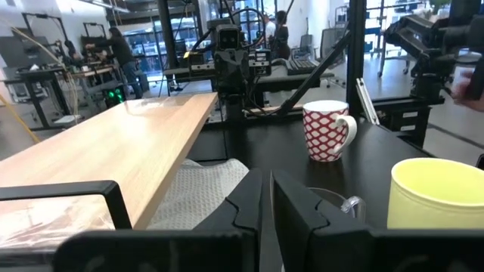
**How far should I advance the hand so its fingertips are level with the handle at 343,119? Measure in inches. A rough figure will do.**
12 in

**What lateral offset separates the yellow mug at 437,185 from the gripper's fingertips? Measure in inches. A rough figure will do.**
8 in to the right

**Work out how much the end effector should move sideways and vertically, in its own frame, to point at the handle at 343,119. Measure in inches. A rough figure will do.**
6 in to the right, 2 in down

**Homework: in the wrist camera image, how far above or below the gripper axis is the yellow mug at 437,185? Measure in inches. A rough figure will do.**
3 in down

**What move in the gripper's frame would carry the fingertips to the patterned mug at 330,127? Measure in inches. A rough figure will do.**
6 in to the right, 3 in down, 13 in forward

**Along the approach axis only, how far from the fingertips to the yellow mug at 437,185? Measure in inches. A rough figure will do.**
6 in

